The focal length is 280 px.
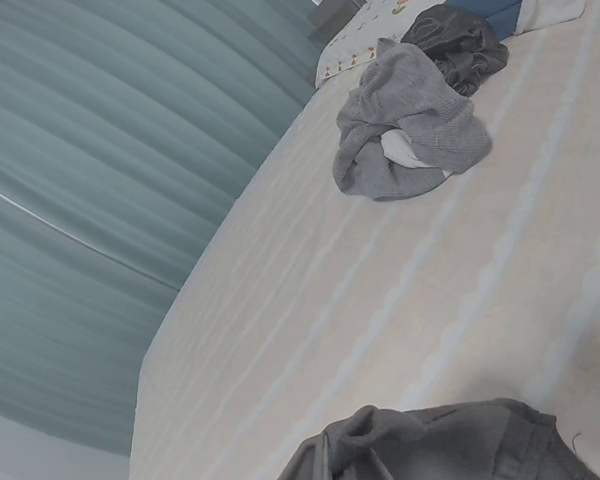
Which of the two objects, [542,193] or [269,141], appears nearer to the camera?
[542,193]

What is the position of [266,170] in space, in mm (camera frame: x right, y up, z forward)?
(-122, 254, 1026)

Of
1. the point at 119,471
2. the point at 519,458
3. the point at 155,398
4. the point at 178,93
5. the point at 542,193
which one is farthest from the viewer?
the point at 119,471

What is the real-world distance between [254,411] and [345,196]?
1.141ft

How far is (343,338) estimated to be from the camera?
10.90 inches

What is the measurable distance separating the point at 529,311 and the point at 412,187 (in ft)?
0.634

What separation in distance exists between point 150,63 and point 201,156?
0.550 m

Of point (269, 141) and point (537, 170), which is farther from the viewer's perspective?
point (269, 141)

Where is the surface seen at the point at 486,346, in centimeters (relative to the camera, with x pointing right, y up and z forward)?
(13.5, -7.3, 16.3)

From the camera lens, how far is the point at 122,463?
166.8 centimetres

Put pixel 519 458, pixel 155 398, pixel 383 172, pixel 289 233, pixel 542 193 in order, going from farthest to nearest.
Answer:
pixel 155 398 > pixel 289 233 > pixel 383 172 > pixel 542 193 > pixel 519 458

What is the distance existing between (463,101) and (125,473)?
2928mm

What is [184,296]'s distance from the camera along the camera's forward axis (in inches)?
42.37

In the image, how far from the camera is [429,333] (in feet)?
0.673

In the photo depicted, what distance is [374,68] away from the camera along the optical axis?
0.331m

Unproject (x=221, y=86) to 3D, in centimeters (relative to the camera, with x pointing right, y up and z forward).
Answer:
(-40.5, 79.1, 135.0)

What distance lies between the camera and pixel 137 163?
130.5 cm

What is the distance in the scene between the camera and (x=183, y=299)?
106.1 cm

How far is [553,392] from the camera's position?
0.110 m

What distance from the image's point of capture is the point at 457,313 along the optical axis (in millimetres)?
195

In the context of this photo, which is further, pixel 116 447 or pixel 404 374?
pixel 116 447

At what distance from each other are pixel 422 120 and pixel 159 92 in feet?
4.652

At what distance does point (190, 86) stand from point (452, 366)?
5.163ft
